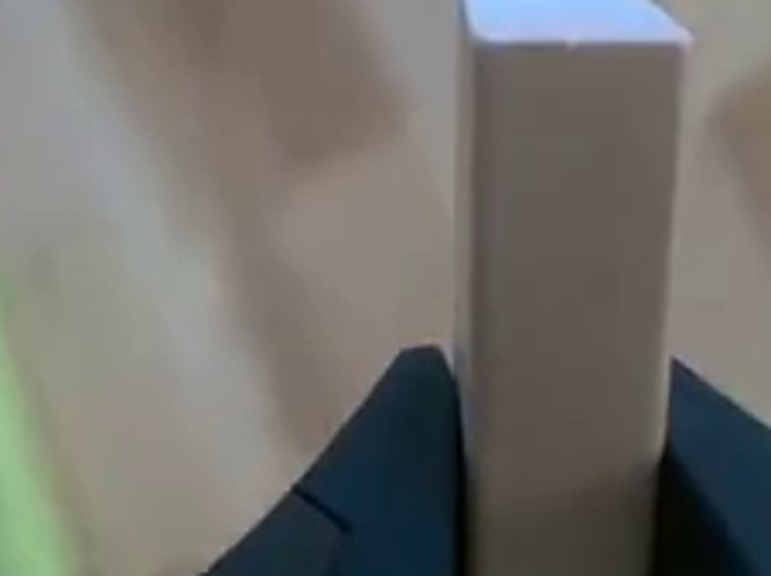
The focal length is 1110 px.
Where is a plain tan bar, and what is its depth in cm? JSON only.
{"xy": [571, 240], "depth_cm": 7.5}
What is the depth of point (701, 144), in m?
0.193
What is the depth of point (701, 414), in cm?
8.7
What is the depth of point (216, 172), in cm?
18.8
